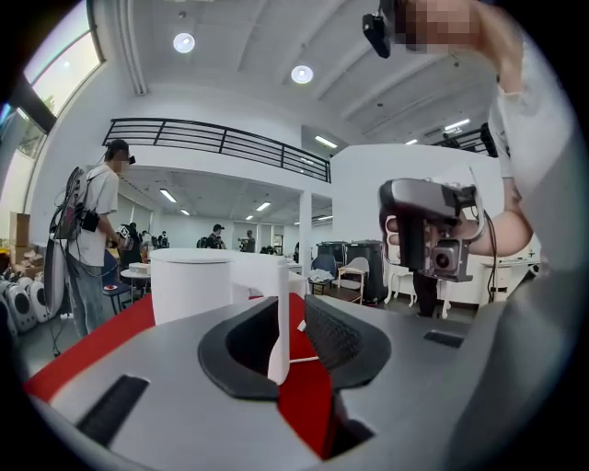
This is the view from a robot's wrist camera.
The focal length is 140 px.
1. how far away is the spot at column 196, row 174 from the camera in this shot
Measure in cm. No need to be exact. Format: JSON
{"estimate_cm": 274}
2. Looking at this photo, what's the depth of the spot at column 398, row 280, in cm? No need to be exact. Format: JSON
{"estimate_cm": 219}
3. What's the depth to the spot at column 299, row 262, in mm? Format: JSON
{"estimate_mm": 3618}
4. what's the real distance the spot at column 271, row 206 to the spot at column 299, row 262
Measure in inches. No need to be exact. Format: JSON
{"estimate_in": 91}
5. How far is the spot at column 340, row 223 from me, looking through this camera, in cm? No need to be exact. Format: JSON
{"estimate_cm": 359}
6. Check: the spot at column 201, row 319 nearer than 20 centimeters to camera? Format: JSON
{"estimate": true}
